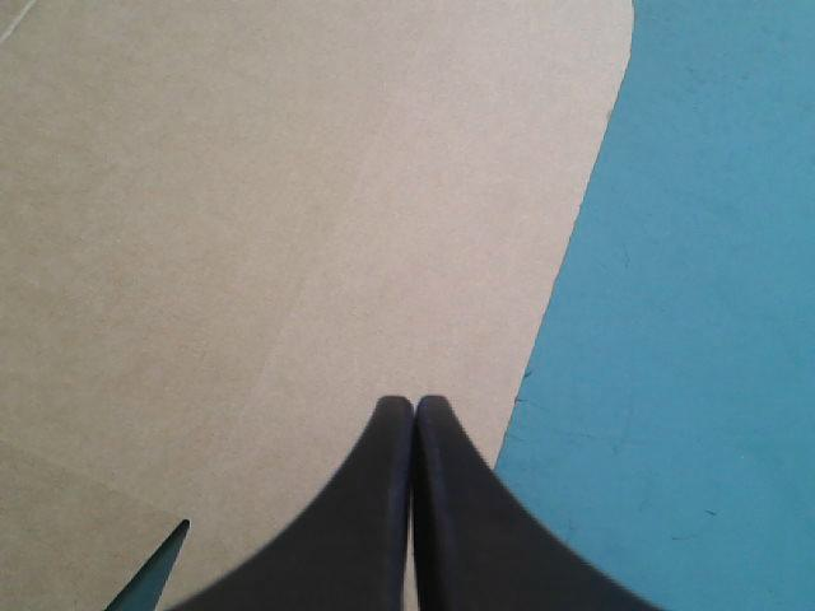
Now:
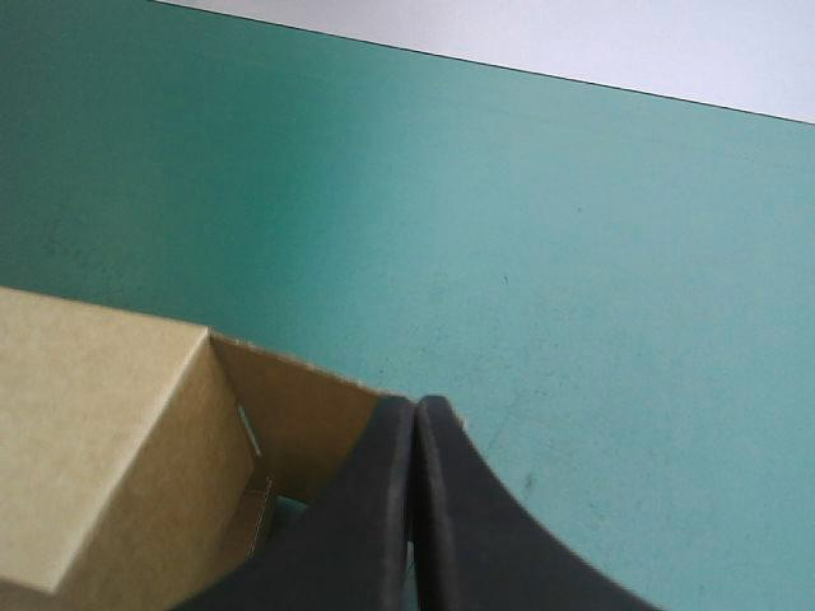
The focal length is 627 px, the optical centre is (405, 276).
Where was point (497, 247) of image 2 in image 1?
out of view
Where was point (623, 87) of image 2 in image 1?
out of view
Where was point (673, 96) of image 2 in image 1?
out of view
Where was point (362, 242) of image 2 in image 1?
out of view
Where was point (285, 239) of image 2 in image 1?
out of view
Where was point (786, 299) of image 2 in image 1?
out of view
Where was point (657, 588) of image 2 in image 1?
[756, 158]
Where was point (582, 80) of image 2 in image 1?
out of view
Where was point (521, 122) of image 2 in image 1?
out of view
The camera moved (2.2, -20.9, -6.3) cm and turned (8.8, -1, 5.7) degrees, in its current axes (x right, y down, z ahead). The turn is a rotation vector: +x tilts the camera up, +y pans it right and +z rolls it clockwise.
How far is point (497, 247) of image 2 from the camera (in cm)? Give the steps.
Same point in image 1: out of view, so can't triangulate
Estimated depth ≈ 48.2 cm
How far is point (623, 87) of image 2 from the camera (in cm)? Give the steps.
Same point in image 1: out of view, so can't triangulate
Estimated depth ≈ 58.6 cm
